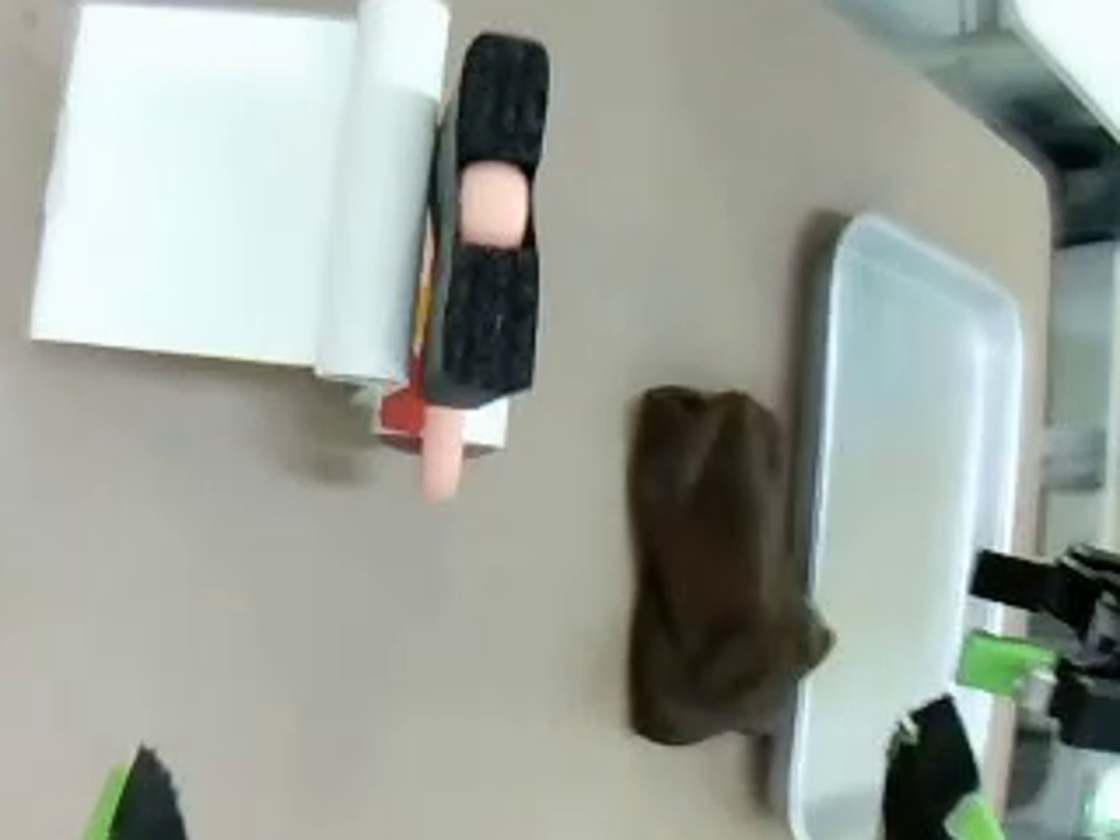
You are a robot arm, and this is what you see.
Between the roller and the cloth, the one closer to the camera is the roller.
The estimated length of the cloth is 0.155 m.
